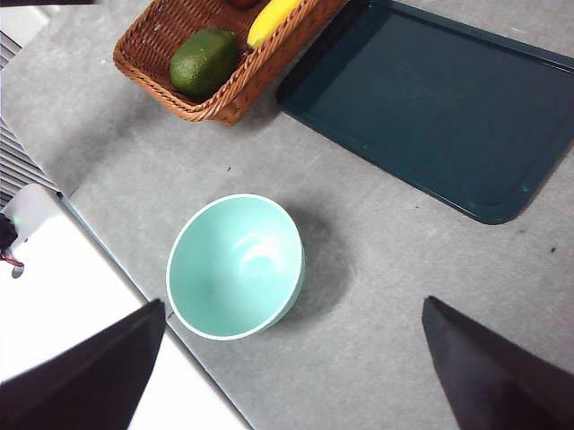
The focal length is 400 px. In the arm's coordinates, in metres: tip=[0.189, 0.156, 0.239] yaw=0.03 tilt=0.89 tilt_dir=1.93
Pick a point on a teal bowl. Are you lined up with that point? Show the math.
Teal bowl: pixel (235, 265)
Going straight down, the gripper lands at: (397, 374)
Offset right in the picture ≈ -0.138 m
Offset up in the picture ≈ 0.096 m
Picture right, in the arm's axes = (cos(yaw), sin(yaw)) = (cos(0.03), sin(0.03)) = (1.000, 0.030)
Picture up, in the arm's axes = (-sin(yaw), cos(yaw)) = (-0.030, 1.000)
Move = offset right × picture right + offset up × picture up = -0.138 × (1.000, 0.030) + 0.096 × (-0.030, 1.000) = (-0.141, 0.092) m
New position = tip + move = (0.189, 0.156) + (-0.141, 0.092) = (0.048, 0.248) m
Distance to move = √((-0.141)² + 0.092²) = 0.168 m
Lined up (within 0.02 m)? 0.168 ≥ 0.02, so no
